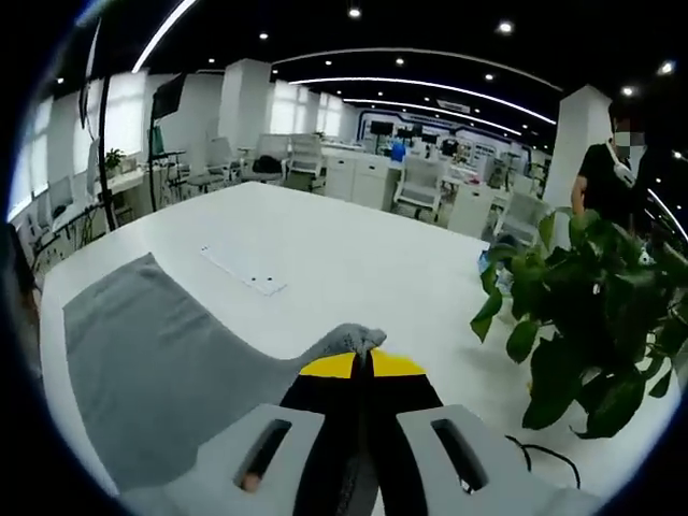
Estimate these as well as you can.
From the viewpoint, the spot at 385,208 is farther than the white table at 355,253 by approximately 2.17 meters.
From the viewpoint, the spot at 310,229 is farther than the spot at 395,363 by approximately 0.56 meters.
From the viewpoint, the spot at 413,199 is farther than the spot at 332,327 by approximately 2.04 meters.
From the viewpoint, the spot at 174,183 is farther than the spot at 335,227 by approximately 1.47 meters.
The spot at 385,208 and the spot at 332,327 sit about 2.50 meters from each other.
